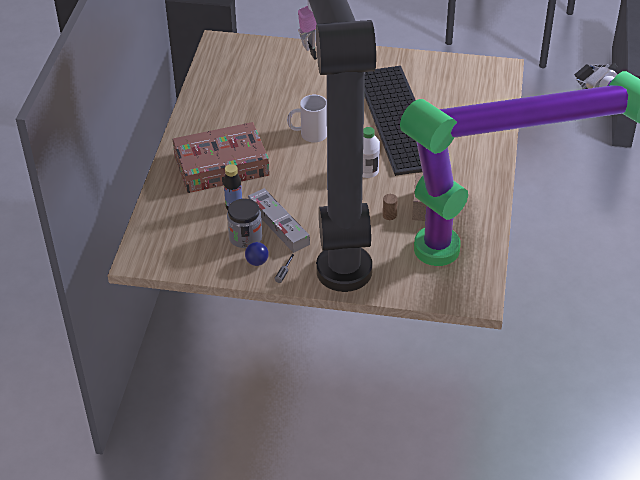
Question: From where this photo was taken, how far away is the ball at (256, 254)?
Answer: Around 9.5 ft.

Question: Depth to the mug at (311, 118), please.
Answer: Depth: 10.5 ft.

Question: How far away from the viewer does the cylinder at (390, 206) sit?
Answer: Its depth is about 9.9 ft.

